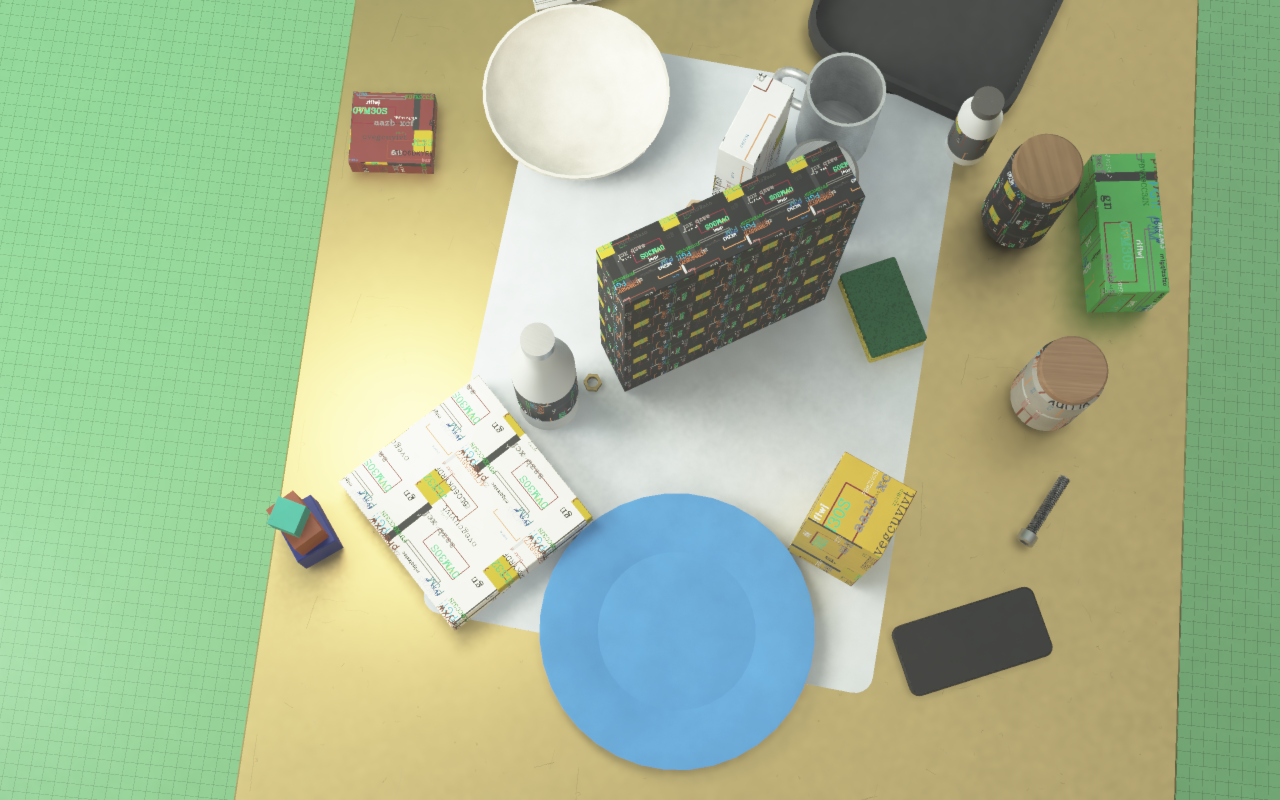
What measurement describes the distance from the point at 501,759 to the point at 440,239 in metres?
0.520

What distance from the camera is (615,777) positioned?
1.613 metres

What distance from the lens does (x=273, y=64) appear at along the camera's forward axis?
8.276 feet

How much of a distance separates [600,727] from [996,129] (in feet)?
2.275

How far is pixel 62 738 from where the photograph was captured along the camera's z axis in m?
2.298

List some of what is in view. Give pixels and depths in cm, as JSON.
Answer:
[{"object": "phone", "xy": [971, 641], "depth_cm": 163.7}]

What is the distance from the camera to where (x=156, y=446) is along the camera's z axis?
2390 millimetres

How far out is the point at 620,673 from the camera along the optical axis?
5.352 feet

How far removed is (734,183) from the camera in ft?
5.362

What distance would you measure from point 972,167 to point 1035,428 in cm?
28.0

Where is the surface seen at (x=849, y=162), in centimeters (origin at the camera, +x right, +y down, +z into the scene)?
(20.0, -22.7, 163.9)

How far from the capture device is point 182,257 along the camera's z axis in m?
2.453

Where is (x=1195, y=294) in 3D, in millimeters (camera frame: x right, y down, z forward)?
(795, -151, 2453)

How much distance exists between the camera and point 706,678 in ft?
5.351

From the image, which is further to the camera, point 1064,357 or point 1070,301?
point 1070,301

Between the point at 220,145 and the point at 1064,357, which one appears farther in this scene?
the point at 220,145

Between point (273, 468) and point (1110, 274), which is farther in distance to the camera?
point (273, 468)

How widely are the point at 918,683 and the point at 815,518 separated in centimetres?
25.8
